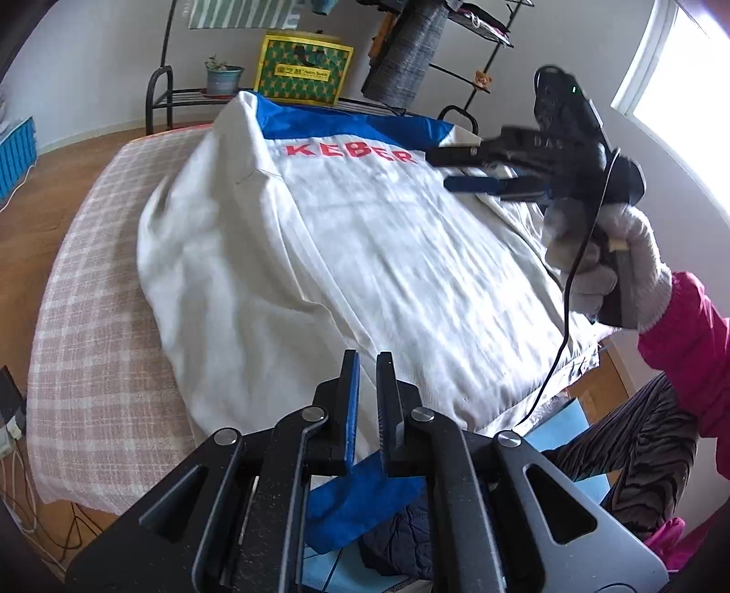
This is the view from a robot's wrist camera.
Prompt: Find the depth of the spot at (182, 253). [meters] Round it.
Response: The camera is 0.26 meters from the spot at (182, 253).

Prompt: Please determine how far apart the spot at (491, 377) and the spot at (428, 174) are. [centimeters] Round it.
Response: Approximately 42 centimeters.

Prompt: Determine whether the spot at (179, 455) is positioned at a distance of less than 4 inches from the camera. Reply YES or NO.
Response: NO

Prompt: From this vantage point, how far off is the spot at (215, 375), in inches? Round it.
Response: Close to 8 inches.

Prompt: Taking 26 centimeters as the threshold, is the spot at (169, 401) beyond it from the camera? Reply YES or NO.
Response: NO

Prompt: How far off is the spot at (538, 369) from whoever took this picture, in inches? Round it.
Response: Approximately 12 inches.

